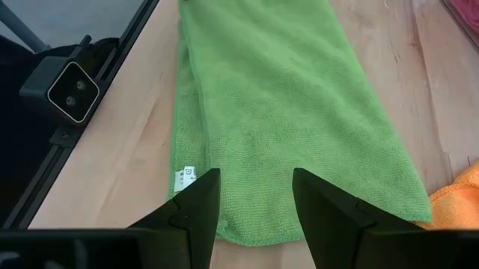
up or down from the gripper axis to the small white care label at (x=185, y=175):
down
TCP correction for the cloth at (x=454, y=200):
right: 15.9 cm, down: 5.8 cm
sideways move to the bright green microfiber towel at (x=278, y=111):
right: 2.9 cm
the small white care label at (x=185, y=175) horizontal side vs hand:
left
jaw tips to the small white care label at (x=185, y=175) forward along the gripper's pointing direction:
8.8 cm
